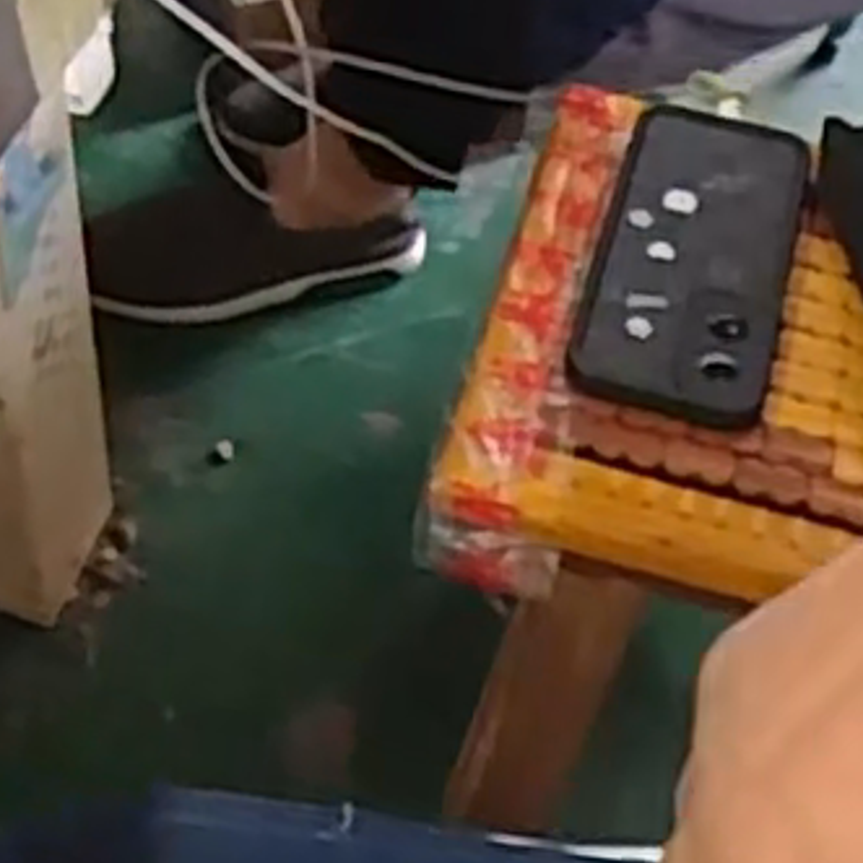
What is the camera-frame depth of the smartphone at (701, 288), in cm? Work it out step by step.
Edge pixels: (728, 119), (657, 414)
Actual size across the view ≈ 12.9 cm
Size in pixels = √((728 − 657)² + (414 − 119)²) = 303 px
Focal length ≈ 1670 px
Depth = focal length × actual size / size in pixels = 1670 × 12.9 / 303 = 71.1 cm
